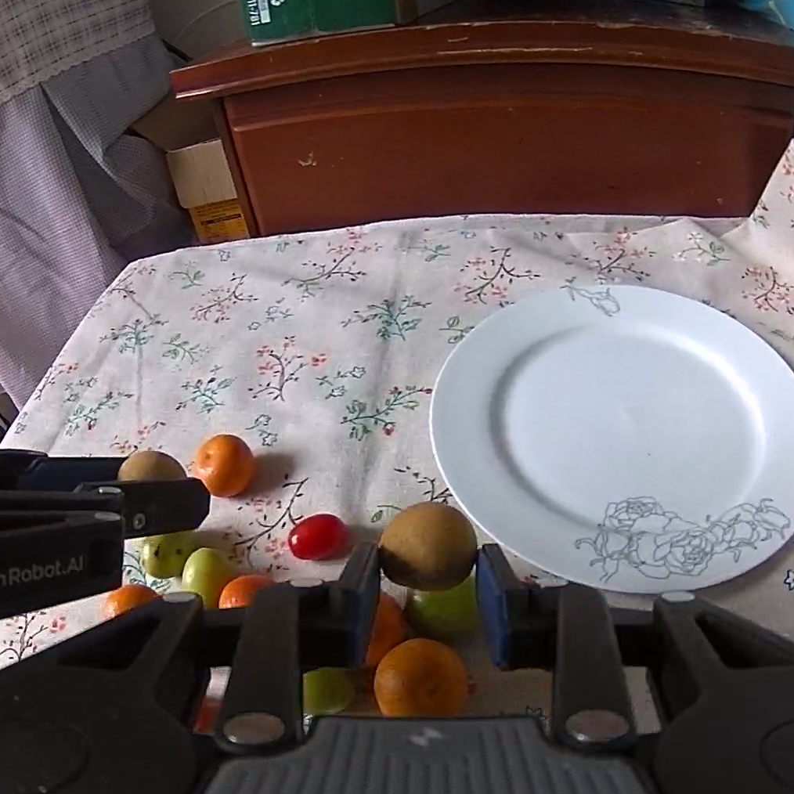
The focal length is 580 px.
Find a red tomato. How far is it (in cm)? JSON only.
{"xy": [319, 535], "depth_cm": 25.6}
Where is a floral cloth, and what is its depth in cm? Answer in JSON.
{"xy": [315, 331], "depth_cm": 37.9}
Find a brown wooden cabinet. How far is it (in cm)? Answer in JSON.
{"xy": [510, 128], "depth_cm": 37.7}
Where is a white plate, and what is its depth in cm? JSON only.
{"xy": [629, 433], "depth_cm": 28.5}
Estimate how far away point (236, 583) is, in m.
0.225
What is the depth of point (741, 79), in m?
0.310
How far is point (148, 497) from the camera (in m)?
0.172
